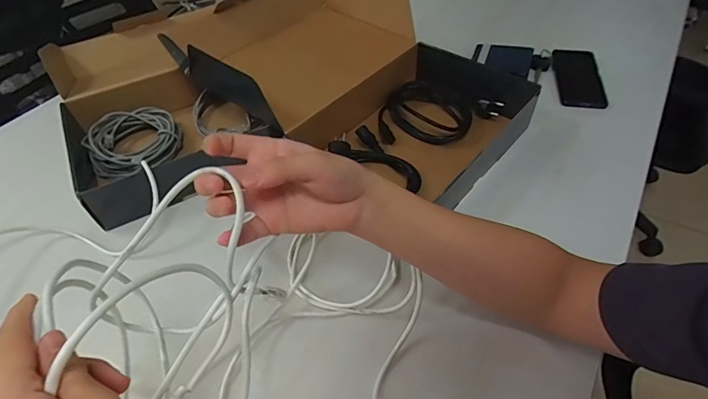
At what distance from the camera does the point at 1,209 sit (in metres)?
0.691

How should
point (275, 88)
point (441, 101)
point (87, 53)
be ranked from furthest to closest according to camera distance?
point (87, 53) → point (441, 101) → point (275, 88)

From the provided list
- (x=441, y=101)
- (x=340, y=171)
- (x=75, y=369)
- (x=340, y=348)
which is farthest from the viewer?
(x=441, y=101)

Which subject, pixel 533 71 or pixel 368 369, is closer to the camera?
pixel 368 369

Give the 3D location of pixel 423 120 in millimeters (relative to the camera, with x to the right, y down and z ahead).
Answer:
(113, -129, 684)

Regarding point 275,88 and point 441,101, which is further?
point 441,101

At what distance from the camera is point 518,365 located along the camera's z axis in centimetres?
46.0

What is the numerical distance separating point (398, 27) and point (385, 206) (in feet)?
1.602

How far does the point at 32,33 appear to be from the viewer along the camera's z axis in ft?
5.513

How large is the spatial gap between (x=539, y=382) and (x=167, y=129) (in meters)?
0.627

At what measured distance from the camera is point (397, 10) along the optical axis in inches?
29.34

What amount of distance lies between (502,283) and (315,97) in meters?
0.414

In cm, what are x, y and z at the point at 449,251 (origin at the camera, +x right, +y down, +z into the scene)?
(9.3, 5.0, 41.1)

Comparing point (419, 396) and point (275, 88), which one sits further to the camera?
point (275, 88)

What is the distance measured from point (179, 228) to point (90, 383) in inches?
14.24

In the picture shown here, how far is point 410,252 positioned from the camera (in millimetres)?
404

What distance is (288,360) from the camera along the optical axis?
465 millimetres

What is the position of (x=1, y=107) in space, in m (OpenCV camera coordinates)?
(-0.662, -0.172, 0.790)

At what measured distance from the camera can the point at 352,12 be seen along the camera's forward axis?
32.10 inches

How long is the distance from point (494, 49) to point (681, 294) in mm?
643

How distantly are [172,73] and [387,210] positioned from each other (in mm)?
529

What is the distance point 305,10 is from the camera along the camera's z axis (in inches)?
32.57

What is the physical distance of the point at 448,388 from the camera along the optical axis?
0.459m
